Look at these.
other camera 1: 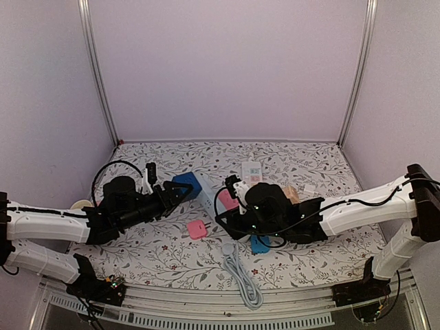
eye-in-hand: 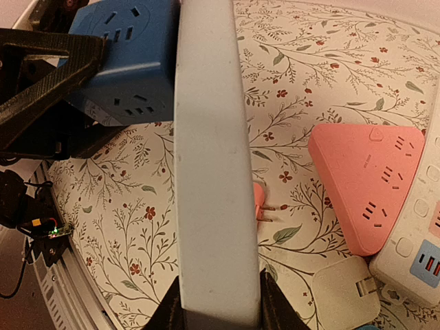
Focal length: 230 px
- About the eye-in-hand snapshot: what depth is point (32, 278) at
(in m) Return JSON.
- {"value_m": 0.306}
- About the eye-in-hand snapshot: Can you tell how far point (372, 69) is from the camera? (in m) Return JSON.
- {"value_m": 0.290}
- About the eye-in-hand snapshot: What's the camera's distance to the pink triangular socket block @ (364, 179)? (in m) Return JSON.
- {"value_m": 0.186}
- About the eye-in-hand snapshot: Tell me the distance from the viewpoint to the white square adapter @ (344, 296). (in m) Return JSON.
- {"value_m": 0.160}
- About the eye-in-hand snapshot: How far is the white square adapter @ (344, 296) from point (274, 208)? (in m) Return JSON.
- {"value_m": 0.116}
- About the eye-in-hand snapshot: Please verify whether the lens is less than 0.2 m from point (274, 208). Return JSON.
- {"value": false}
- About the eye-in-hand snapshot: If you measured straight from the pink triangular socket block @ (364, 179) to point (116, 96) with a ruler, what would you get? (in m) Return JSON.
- {"value_m": 0.205}
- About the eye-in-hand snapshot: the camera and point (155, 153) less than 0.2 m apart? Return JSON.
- {"value": false}
